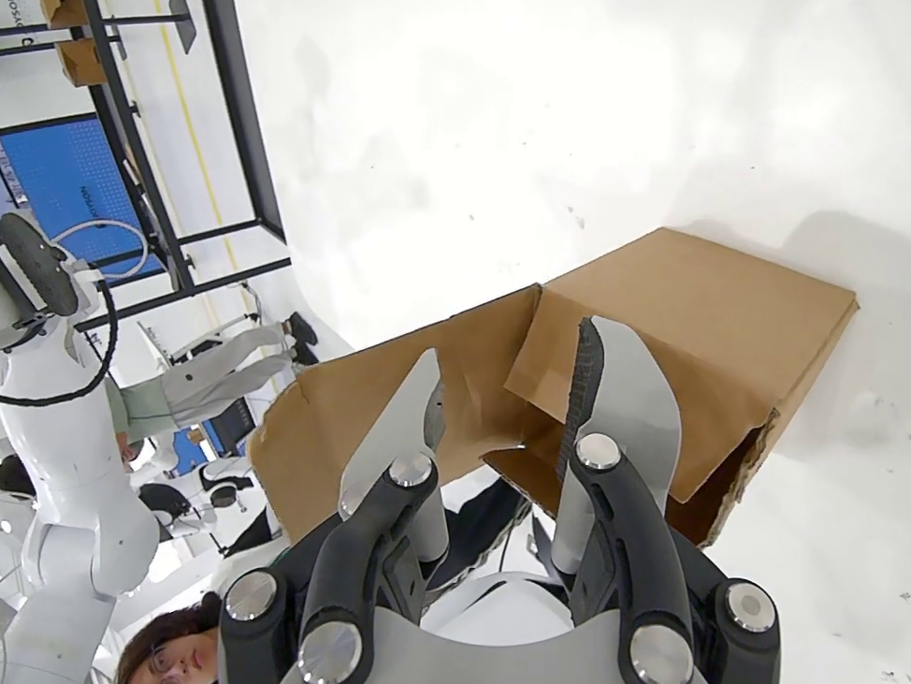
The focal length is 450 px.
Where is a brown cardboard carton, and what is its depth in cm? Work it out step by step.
Position in the image: (79, 60)
Edges: (73, 40), (89, 85)
Size in the image = √((89 - 73)² + (85 - 40)²) = 48 px
Actual size ≈ 9.1 cm
Distance = focal length · actual size / size in the image = 450 · 9.1 / 48 = 85.3 cm
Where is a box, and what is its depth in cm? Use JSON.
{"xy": [63, 8], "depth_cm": 80.7}
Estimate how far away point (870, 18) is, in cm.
11.8
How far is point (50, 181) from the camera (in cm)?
295.1
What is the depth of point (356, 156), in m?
0.359
